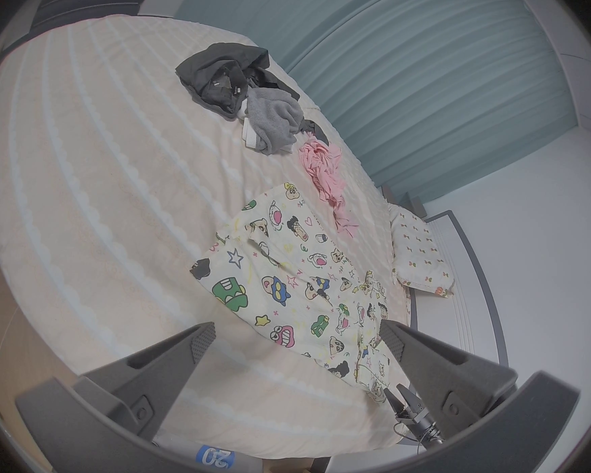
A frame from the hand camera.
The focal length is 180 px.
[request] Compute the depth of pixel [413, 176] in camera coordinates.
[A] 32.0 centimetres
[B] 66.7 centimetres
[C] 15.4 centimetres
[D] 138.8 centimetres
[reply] [D] 138.8 centimetres
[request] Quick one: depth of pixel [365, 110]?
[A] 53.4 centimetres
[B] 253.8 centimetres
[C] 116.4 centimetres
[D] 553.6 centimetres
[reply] [C] 116.4 centimetres
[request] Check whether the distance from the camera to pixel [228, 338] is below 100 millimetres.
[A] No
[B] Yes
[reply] [A] No
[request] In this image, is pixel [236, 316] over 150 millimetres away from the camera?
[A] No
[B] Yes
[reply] [B] Yes
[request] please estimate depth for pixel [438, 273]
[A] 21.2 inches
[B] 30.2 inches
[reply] [B] 30.2 inches
